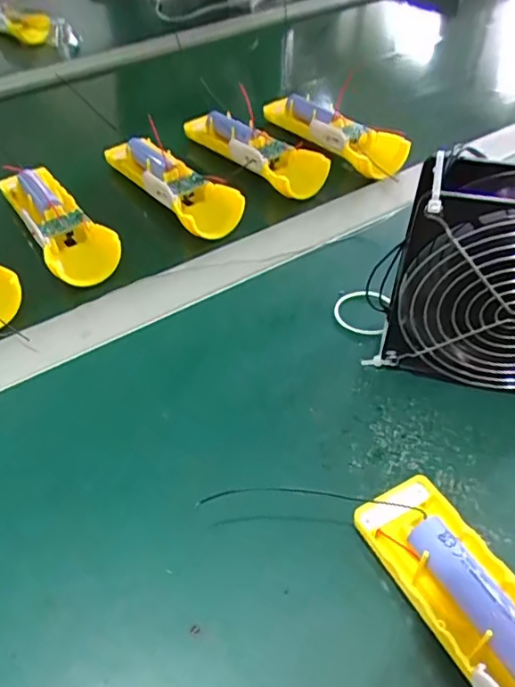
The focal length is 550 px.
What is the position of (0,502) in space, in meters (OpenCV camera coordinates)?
(-0.130, 0.081, 0.278)

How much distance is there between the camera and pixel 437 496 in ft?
0.874

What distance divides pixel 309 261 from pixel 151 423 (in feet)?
0.570

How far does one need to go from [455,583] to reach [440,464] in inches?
3.05

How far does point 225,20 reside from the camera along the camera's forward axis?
0.853 meters

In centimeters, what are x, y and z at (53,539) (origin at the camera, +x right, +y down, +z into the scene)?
(-9.9, 9.5, 26.6)

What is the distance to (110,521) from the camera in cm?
27.4

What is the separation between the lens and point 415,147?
106.8 centimetres

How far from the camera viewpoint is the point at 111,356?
345mm

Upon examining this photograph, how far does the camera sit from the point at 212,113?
1.722 ft

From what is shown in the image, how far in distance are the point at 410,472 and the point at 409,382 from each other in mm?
64

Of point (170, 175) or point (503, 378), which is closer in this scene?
point (503, 378)

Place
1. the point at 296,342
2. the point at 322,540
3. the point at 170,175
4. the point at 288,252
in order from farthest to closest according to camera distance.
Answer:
the point at 170,175 → the point at 288,252 → the point at 296,342 → the point at 322,540

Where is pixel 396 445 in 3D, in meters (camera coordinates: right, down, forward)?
(0.077, 0.056, 0.304)

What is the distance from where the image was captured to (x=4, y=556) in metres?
0.260

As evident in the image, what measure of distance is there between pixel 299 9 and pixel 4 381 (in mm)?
1361

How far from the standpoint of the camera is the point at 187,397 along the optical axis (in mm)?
330

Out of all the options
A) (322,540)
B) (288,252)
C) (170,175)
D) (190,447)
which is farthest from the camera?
(170,175)

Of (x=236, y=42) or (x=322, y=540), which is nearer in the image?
(x=322, y=540)

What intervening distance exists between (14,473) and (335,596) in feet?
0.578

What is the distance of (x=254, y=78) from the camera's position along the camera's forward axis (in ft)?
3.081

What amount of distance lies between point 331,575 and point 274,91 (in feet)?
2.867

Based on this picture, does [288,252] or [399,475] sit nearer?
[399,475]
